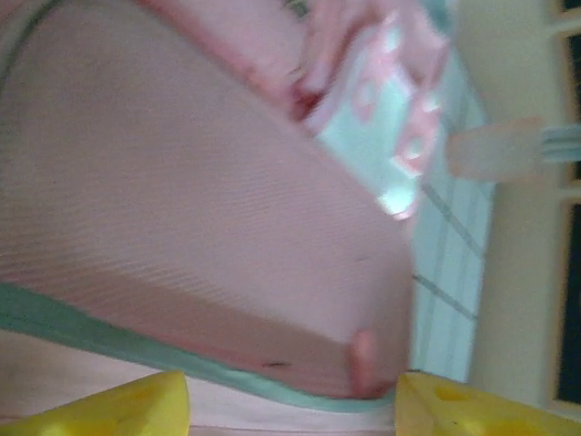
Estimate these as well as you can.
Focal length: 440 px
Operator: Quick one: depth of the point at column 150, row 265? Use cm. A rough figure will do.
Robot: The distance from the camera to the point at column 150, row 265 is 14 cm.
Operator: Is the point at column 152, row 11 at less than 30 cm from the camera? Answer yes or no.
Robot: Yes.
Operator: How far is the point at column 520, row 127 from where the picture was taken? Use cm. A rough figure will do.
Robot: Seen from the camera, the point at column 520, row 127 lies at a depth of 50 cm.
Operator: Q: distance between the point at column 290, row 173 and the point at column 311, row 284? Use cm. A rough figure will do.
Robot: The distance of the point at column 290, row 173 from the point at column 311, row 284 is about 5 cm.
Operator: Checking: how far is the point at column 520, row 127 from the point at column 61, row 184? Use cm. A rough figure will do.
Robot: Measured point to point, the point at column 520, row 127 and the point at column 61, row 184 are 51 cm apart.
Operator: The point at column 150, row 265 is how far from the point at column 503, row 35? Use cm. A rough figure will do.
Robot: Measured point to point, the point at column 503, row 35 and the point at column 150, row 265 are 60 cm apart.
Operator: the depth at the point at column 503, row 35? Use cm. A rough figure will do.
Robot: Seen from the camera, the point at column 503, row 35 lies at a depth of 57 cm.
